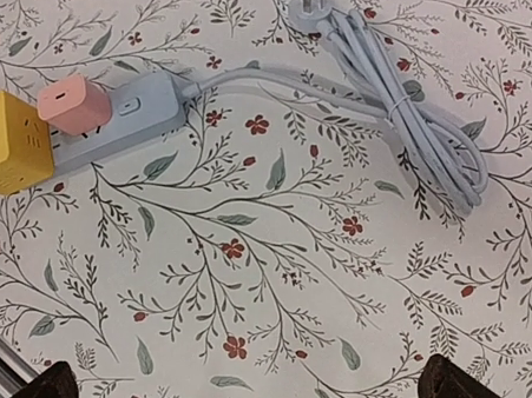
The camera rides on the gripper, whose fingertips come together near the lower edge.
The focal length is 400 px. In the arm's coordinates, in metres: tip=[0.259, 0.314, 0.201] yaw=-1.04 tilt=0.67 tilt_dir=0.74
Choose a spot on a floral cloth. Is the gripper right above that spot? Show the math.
Floral cloth: pixel (217, 289)
Where the gripper would land: (291, 311)
Error right in the picture ≈ -0.054 m
Error up in the picture ≈ 0.017 m
Picture right, in the arm's axes = (cos(yaw), sin(yaw)) = (cos(-1.04), sin(-1.04)) = (0.506, -0.862)
Picture up, in the arm's axes = (-sin(yaw), cos(yaw)) = (0.862, 0.506)
Move = error right × picture right + error up × picture up = -0.054 × (0.506, -0.862) + 0.017 × (0.862, 0.506) = (-0.013, 0.055) m
Target = tip + move = (0.259, 0.314) + (-0.013, 0.055) = (0.246, 0.369) m
Length of the move = √((-0.013)² + 0.055²) = 0.057 m
Lined up (within 0.02 m)? 0.057 ≥ 0.02, so no
